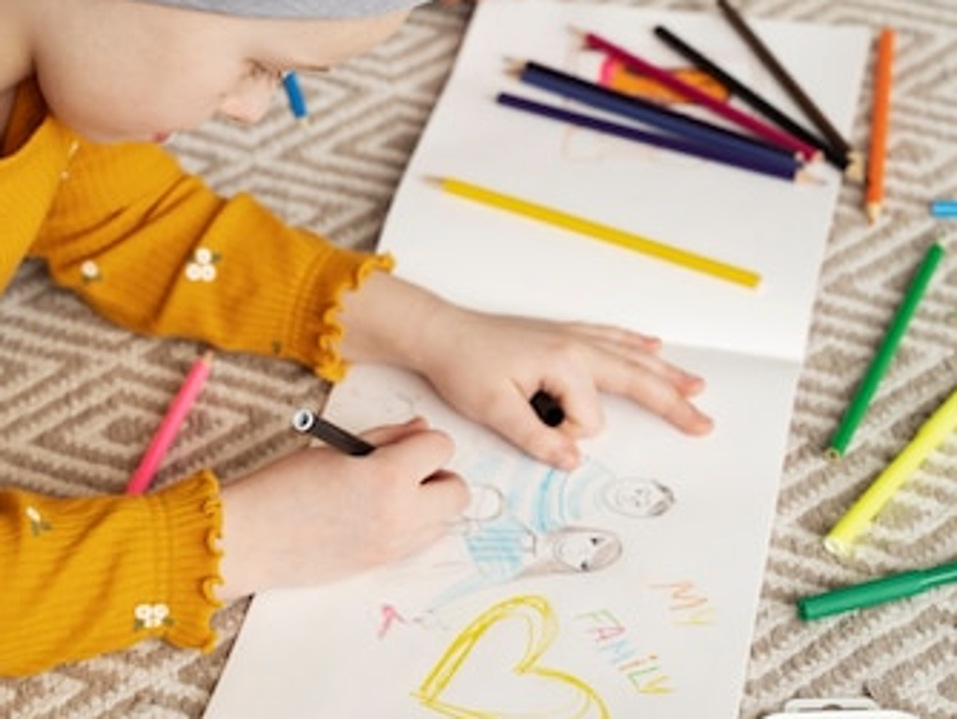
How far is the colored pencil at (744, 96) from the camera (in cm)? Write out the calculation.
Edge pixels: (654, 28), (845, 167)
Physical size across the view ≈ 14.1 cm
Apparent size = √((845 − 654)² + (167 − 28)²) = 236 px
Focal length ≈ 2200 px
Depth = focal length × physical size / apparent size = 2200 × 14.1 / 236 = 131.4 cm
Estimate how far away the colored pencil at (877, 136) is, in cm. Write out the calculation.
Edge pixels: (886, 26), (871, 223)
Physical size across the view ≈ 11.6 cm
Apparent size = √((886 − 871)² + (223 − 26)²) = 198 px
Depth = focal length × physical size / apparent size = 2200 × 11.6 / 198 = 128.9 cm
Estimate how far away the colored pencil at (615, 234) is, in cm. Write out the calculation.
Edge pixels: (427, 179), (759, 283)
Physical size across the view ≈ 19.2 cm
Apparent size = √((759 − 427)² + (283 − 179)²) = 348 px
Depth = focal length × physical size / apparent size = 2200 × 19.2 / 348 = 121.4 cm
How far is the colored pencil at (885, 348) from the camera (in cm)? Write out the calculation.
Edge pixels: (940, 241), (833, 456)
Physical size across the view ≈ 12.4 cm
Apparent size = √((940 − 833)² + (456 − 241)²) = 240 px
Depth = focal length × physical size / apparent size = 2200 × 12.4 / 240 = 113.7 cm
